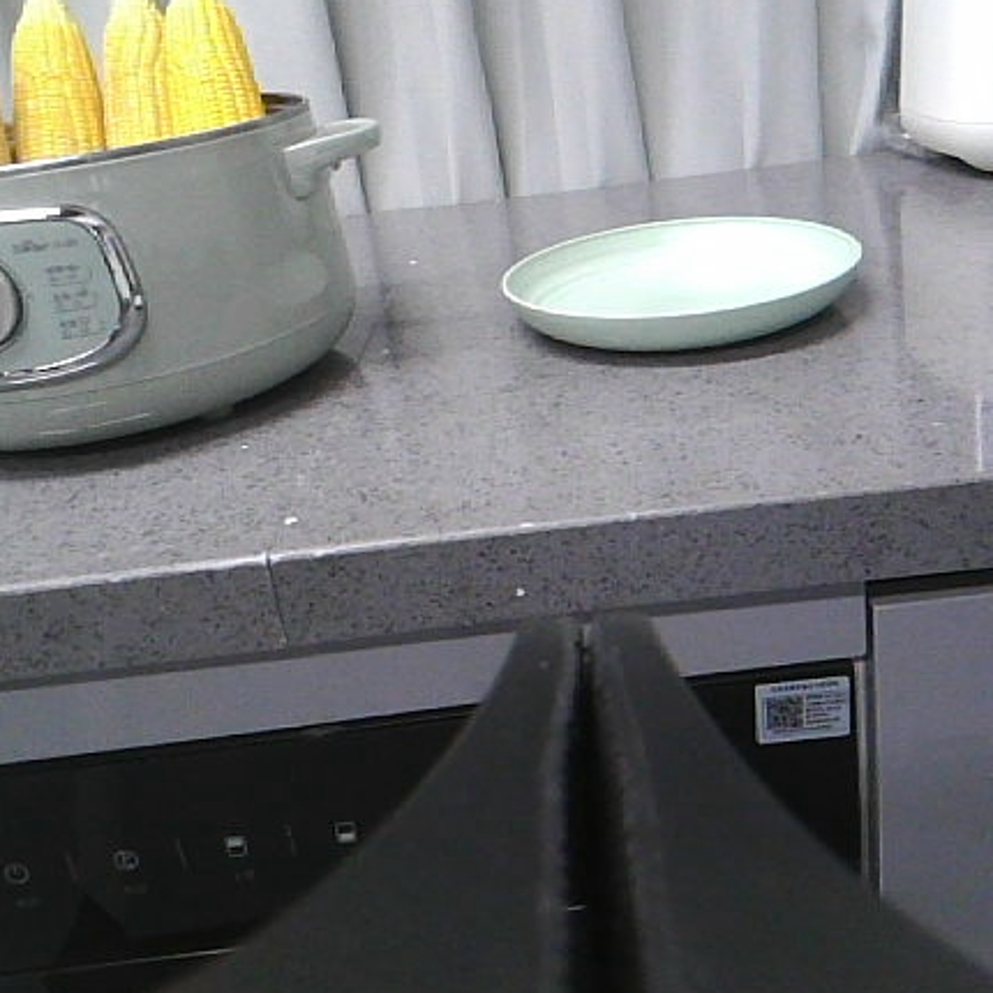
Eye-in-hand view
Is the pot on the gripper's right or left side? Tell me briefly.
Relative to my fingers, the pot is on my left.
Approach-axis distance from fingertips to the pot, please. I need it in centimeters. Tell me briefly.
The along-axis distance from the fingertips to the pot works out to 38.0 centimetres.
